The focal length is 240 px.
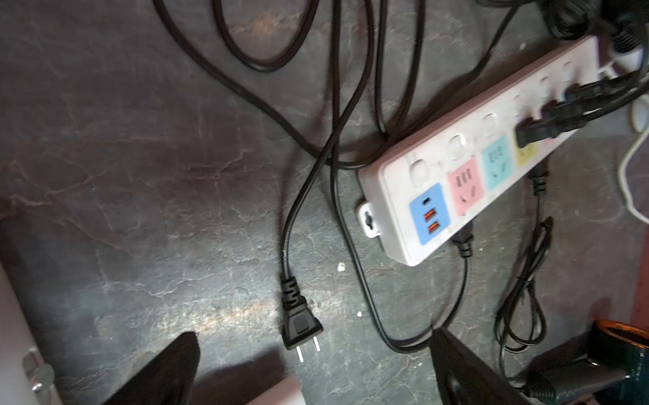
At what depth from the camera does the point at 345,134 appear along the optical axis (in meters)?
0.180

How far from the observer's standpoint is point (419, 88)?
0.208 metres

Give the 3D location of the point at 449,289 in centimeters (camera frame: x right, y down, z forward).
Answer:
(12.4, 8.2, 24.9)

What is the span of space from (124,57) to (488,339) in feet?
1.310

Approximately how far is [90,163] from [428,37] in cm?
24.7

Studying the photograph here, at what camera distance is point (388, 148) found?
189 millimetres

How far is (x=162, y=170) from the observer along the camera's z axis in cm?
13.2

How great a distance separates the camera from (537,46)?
27.3 cm

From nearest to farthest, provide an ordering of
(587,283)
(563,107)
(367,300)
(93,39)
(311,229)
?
(93,39) < (311,229) < (367,300) < (563,107) < (587,283)

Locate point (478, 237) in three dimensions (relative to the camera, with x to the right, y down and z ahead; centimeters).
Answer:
(15.9, 3.5, 26.1)

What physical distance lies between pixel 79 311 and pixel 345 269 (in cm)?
16.0

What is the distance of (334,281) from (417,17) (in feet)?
0.676

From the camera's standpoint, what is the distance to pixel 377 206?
177 mm

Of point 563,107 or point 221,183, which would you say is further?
point 563,107

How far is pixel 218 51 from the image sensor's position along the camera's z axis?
139 millimetres

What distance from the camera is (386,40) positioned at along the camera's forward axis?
18.9cm

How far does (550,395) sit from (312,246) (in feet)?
1.205

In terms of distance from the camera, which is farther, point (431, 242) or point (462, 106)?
point (462, 106)

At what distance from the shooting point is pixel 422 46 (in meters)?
0.205

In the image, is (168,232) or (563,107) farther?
(563,107)

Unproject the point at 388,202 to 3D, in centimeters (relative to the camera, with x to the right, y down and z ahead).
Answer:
(4.3, 0.0, 16.7)

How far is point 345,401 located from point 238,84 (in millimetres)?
240

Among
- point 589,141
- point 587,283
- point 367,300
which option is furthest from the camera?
point 587,283
